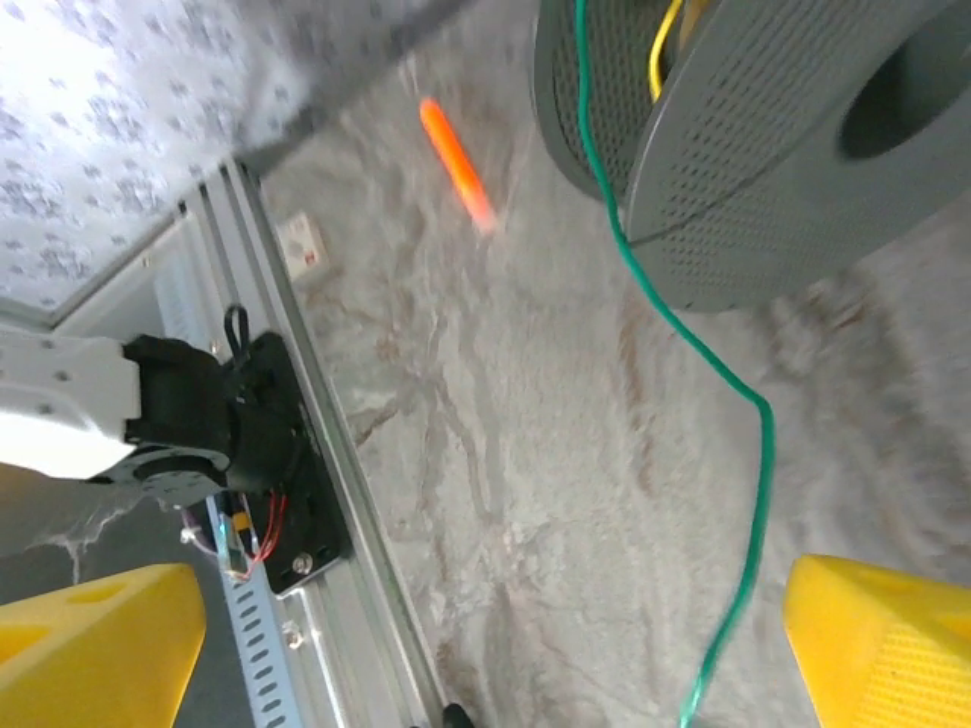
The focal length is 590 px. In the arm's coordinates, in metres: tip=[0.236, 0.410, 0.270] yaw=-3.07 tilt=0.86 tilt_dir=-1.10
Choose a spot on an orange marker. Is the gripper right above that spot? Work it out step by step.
Orange marker: at (455, 160)
Going straight down, the gripper lands at: (693, 572)
Offset right in the picture ≈ -0.130 m
Offset up in the picture ≈ 0.295 m
Picture right, in the arm's axes = (cos(yaw), sin(yaw)) = (cos(-3.07), sin(-3.07)) = (-0.997, -0.072)
Picture up, in the arm's axes = (-sin(yaw), cos(yaw)) = (0.072, -0.997)
Move = offset right * picture right + offset up * picture up = -0.130 * (-0.997, -0.072) + 0.295 * (0.072, -0.997) = (0.151, -0.285) m
Target = tip + move = (0.236, 0.410) + (0.151, -0.285) = (0.387, 0.125) m
Length of the move = sqrt(0.151^2 + (-0.285)^2) = 0.323 m
Lined up (within 0.02 m)? 0.323 >= 0.02, so no
